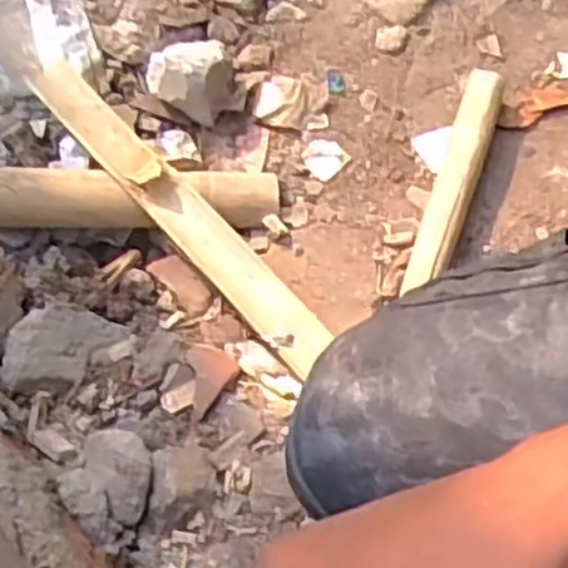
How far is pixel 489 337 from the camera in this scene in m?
0.373

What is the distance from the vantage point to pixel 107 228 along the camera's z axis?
735 mm

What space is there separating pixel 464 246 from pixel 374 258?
3.18 inches

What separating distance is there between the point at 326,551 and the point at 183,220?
470mm

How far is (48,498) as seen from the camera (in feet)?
1.764

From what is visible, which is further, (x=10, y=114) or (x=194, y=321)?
(x=10, y=114)

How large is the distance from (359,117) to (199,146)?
152 mm

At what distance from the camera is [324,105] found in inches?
31.43

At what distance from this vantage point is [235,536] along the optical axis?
0.607m

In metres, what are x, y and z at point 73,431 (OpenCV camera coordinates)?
(-0.159, 0.112, 0.643)

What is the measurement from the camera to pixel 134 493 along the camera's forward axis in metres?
0.589

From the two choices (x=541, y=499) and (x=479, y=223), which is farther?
(x=479, y=223)

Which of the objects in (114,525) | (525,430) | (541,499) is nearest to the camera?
(541,499)

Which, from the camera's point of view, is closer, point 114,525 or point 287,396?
point 114,525

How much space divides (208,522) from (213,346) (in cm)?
14.4

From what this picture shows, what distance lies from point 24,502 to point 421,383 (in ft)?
0.945

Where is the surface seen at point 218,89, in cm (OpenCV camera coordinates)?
(-6.0, -18.1, 79.0)

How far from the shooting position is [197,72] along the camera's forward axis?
761mm

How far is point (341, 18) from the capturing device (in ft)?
2.808

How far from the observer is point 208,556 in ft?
1.944

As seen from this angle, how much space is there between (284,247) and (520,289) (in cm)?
35.8

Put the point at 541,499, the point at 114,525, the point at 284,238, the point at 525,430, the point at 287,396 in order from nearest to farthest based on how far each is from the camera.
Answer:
the point at 541,499, the point at 525,430, the point at 114,525, the point at 287,396, the point at 284,238

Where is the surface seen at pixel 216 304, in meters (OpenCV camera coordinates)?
(-0.057, 0.017, 0.715)
